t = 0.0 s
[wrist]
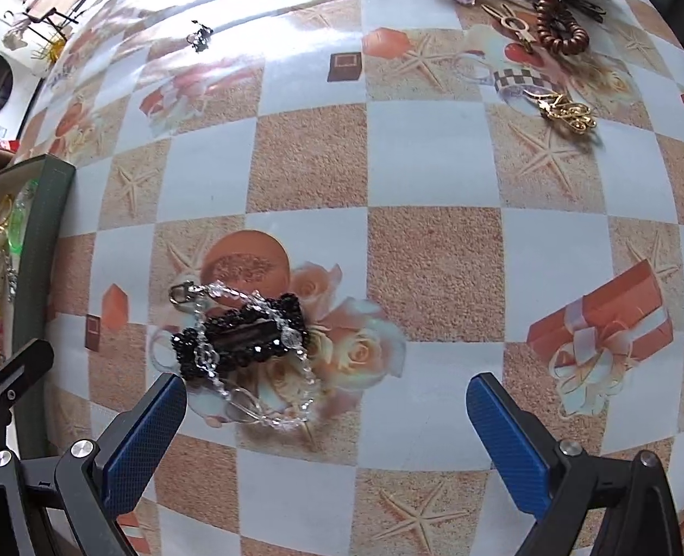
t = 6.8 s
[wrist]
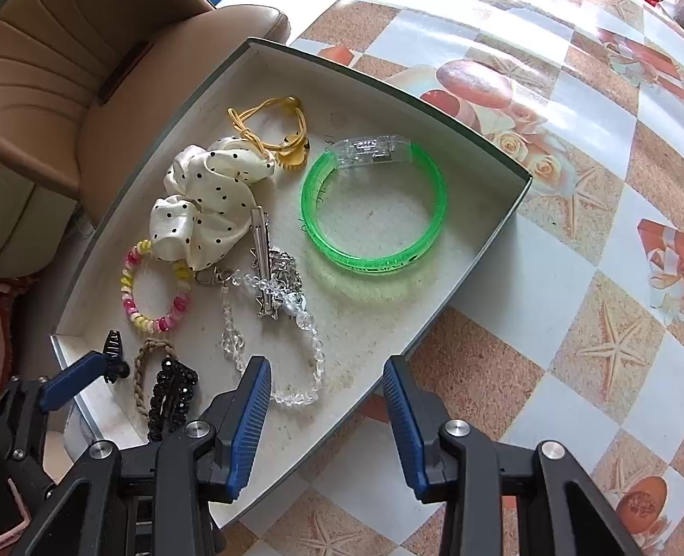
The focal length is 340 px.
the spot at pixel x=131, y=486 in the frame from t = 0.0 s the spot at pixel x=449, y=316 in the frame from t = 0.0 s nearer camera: the spot at pixel x=131, y=486 in the frame from t = 0.0 s
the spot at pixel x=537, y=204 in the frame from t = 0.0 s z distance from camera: 14.5 centimetres
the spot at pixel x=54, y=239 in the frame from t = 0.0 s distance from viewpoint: 21.0 centimetres
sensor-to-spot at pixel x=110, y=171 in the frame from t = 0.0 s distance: 20.6 centimetres
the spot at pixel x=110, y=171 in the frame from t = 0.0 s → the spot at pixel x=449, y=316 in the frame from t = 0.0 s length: 25.8 centimetres
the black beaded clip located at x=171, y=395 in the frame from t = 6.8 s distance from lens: 18.0 centimetres
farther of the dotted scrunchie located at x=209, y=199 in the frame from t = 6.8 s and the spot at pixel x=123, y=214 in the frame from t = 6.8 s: the spot at pixel x=123, y=214 in the frame from t = 6.8 s
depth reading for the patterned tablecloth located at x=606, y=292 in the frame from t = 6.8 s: 14.2 centimetres
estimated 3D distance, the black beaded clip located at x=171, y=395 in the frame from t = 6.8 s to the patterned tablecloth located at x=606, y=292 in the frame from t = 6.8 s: 26.4 centimetres
